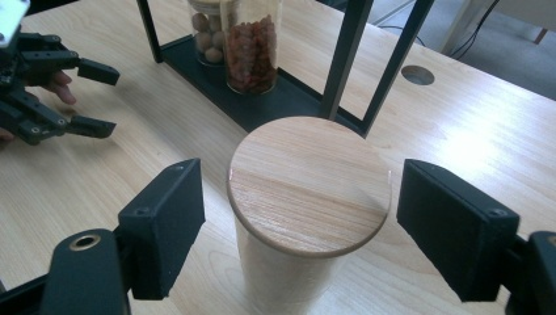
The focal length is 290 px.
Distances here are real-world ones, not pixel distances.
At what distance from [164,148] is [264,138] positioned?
0.211 meters

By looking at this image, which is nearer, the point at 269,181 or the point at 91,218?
the point at 269,181

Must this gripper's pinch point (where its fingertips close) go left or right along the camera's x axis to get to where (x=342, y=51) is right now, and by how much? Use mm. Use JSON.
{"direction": "right", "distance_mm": 26}

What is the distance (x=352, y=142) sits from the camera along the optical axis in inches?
4.70

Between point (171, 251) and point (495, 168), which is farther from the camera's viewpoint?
point (495, 168)

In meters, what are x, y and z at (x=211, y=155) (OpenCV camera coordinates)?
(-0.068, -0.002, 0.295)

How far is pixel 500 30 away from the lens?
6.235 feet

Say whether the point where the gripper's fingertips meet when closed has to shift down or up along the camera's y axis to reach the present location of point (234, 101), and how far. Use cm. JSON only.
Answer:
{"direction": "up", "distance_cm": 7.1}

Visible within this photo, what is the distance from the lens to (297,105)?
1.102 ft

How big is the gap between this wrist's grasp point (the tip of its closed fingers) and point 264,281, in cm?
5.7

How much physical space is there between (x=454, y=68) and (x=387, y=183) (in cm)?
42.8

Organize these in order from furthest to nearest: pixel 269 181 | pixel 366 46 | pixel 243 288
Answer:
pixel 366 46
pixel 243 288
pixel 269 181

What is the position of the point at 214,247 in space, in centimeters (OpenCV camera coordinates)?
(-5.2, 7.4, 23.6)

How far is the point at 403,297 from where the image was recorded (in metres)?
0.224

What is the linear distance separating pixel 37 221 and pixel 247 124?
20.7cm

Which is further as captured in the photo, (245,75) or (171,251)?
(245,75)

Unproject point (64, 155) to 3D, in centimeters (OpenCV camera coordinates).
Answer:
(-21.5, -0.2, 28.6)

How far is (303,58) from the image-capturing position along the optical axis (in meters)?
0.432

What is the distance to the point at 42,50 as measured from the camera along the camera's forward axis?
280 millimetres

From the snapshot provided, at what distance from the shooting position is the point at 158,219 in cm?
6.6

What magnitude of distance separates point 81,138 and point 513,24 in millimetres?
2652

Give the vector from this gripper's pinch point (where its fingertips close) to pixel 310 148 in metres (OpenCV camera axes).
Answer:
(0.004, -0.010, 0.003)

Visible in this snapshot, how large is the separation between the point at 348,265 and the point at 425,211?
0.558ft

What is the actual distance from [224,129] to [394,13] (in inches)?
84.85

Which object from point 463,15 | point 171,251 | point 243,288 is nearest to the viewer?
point 171,251

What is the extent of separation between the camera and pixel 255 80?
31.6 centimetres

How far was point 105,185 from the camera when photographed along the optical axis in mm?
266
